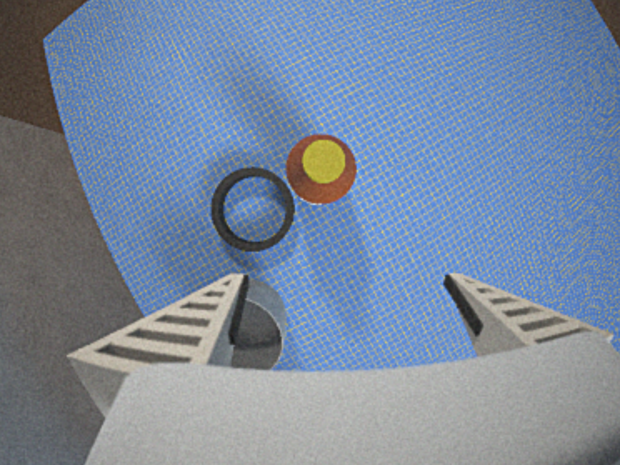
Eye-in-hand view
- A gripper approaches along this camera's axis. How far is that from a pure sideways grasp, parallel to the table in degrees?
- 85 degrees
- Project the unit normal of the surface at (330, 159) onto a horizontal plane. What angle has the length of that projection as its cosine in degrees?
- 90 degrees
